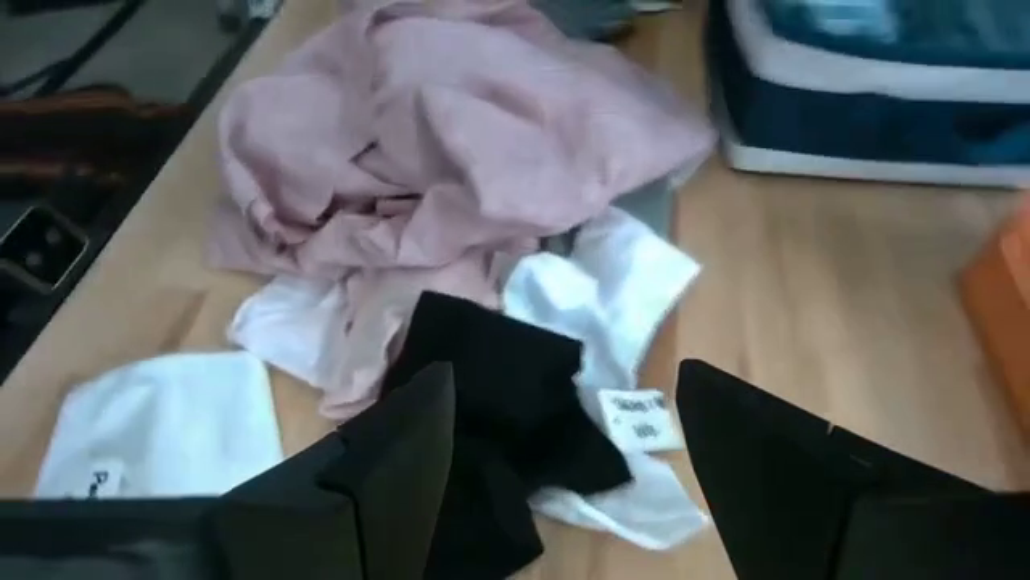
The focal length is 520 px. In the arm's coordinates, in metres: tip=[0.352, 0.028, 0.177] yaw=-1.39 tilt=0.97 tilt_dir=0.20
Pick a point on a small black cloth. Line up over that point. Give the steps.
Small black cloth: pixel (531, 443)
Where the gripper would land: (557, 543)
Error right in the picture: about -0.011 m
Error up in the picture: about 0.043 m
Picture right, in the arm's axes = (cos(yaw), sin(yaw)) = (cos(-1.39), sin(-1.39)) = (0.180, -0.984)
Picture up, in the arm's axes = (-sin(yaw), cos(yaw)) = (0.984, 0.180)
Move = error right * picture right + error up * picture up = -0.011 * (0.180, -0.984) + 0.043 * (0.984, 0.180) = (0.040, 0.019) m
Goal = tip + move = (0.352, 0.028) + (0.040, 0.019) = (0.392, 0.047) m
Distance to move = sqrt(0.040^2 + 0.019^2) = 0.044 m
Already lined up (within 0.02 m)? 0.044 >= 0.02, so no
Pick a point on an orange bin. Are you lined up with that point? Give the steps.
Orange bin: pixel (995, 276)
Where the gripper would land: (557, 543)
Error right in the picture: about 0.265 m
Error up in the picture: about 0.136 m
Picture right, in the arm's axes = (cos(yaw), sin(yaw)) = (cos(-1.39), sin(-1.39)) = (0.180, -0.984)
Picture up, in the arm's axes = (-sin(yaw), cos(yaw)) = (0.984, 0.180)
Move = error right * picture right + error up * picture up = 0.265 * (0.180, -0.984) + 0.136 * (0.984, 0.180) = (0.182, -0.236) m
Goal = tip + move = (0.352, 0.028) + (0.182, -0.236) = (0.534, -0.208) m
Distance to move = sqrt(0.182^2 + (-0.236)^2) = 0.298 m
Lined up (within 0.02 m)? 0.298 >= 0.02, so no
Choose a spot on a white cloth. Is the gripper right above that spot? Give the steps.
White cloth: pixel (166, 432)
Where the gripper would land: (557, 543)
Error right in the picture: about -0.212 m
Error up in the picture: about 0.052 m
Picture right, in the arm's axes = (cos(yaw), sin(yaw)) = (cos(-1.39), sin(-1.39)) = (0.180, -0.984)
Picture up, in the arm's axes = (-sin(yaw), cos(yaw)) = (0.984, 0.180)
Move = error right * picture right + error up * picture up = -0.212 * (0.180, -0.984) + 0.052 * (0.984, 0.180) = (0.013, 0.218) m
Goal = tip + move = (0.352, 0.028) + (0.013, 0.218) = (0.365, 0.246) m
Distance to move = sqrt(0.013^2 + 0.218^2) = 0.218 m
Lined up (within 0.02 m)? 0.218 >= 0.02, so no
